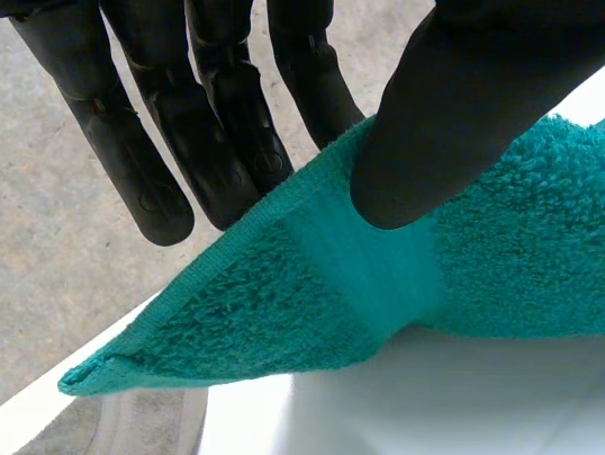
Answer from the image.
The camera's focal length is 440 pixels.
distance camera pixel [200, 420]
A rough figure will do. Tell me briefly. Maybe 33 centimetres.
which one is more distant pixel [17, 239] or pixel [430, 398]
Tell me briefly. Probably pixel [17, 239].
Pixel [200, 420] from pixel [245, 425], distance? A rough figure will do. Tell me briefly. It comes to 4 centimetres.
